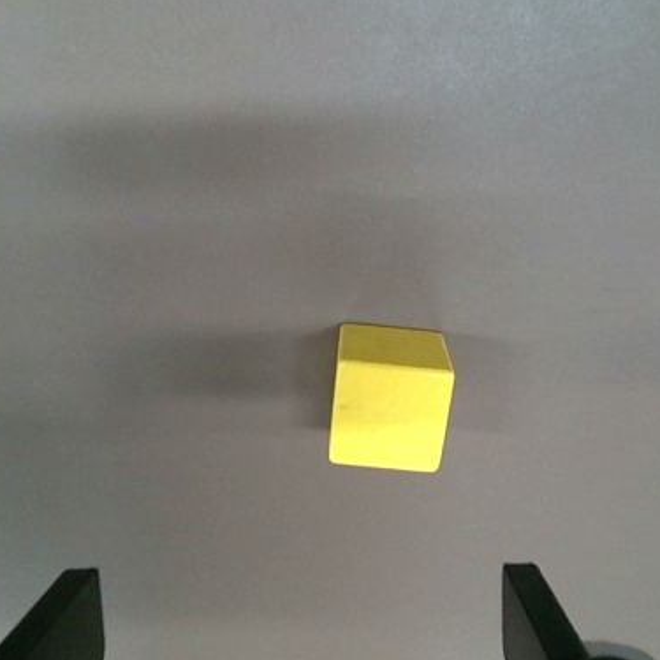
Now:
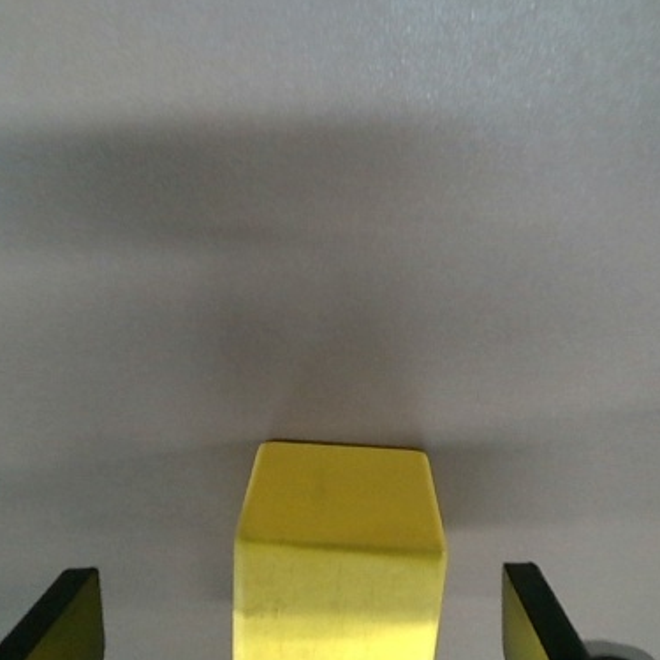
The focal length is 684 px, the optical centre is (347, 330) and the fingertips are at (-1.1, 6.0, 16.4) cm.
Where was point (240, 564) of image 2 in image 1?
[339, 375]
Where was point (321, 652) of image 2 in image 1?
[381, 431]
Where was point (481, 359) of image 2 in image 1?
[478, 279]
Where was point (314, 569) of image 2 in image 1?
[382, 381]
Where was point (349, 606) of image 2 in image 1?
[399, 404]
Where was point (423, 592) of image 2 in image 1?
[440, 396]
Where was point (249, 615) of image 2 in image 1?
[342, 407]
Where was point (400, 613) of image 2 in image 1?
[426, 410]
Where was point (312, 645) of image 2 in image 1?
[376, 426]
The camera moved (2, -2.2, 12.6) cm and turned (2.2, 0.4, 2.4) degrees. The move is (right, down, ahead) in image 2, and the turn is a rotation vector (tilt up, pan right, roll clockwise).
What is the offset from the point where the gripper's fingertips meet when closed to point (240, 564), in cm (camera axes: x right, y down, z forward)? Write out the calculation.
In image 1: (339, 375)
Lens distortion: small
With the camera's turn undone = (339, 375) rotated by (-2.2, -0.4, -2.4) degrees = (337, 402)
Parallax in y = 402 - 564 = -162 px
Pixels from centre = 402 - 330 = 72 px
Depth = (focal length * move down - pixels from centre * move ahead) / parallax = (684 * (-2.2) - 72 * 12.6) / (-162) = (-1504.8 - 907.2) / (-162) = -2412 / (-162) = 14.9 cm
Right of the camera = (x - centre x) * depth / focal length = (240 - 347) * 14.9 / 684 = -2.3 cm
Down from the camera = (y - centre y) * depth / focal length = (564 - 330) * 14.9 / 684 = 5.1 cm
Offset = (right, down, depth) - fingertips = (-2.3, 5.1, 14.9) - (-1.1, 6.0, 16.4) = (-1.2, -0.9, -1.5) cm
If I closed now, would that point be between the fingertips? maybe
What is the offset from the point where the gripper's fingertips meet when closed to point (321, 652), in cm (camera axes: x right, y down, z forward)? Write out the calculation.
In image 1: (381, 431)
Lens distortion: small
With the camera's turn undone = (381, 431) rotated by (-2.2, -0.4, -2.4) degrees = (381, 457)
Parallax in y = 457 - 652 = -195 px
Pixels from centre = 457 - 330 = 127 px
Depth = (focal length * move down - pixels from centre * move ahead) / parallax = (684 * (-2.2) - 127 * 12.6) / (-195) = (-1504.8 - 1600.2) / (-195) = -3105 / (-195) = 15.9 cm
Right of the camera = (x - centre x) * depth / focal length = (321 - 347) * 15.9 / 684 = -0.6 cm
Down from the camera = (y - centre y) * depth / focal length = (652 - 330) * 15.9 / 684 = 7.5 cm
Offset = (right, down, depth) - fingertips = (-0.6, 7.5, 15.9) - (-1.1, 6.0, 16.4) = (0.5, 1.5, -0.5) cm
If I closed now, would that point be between the fingertips? maybe
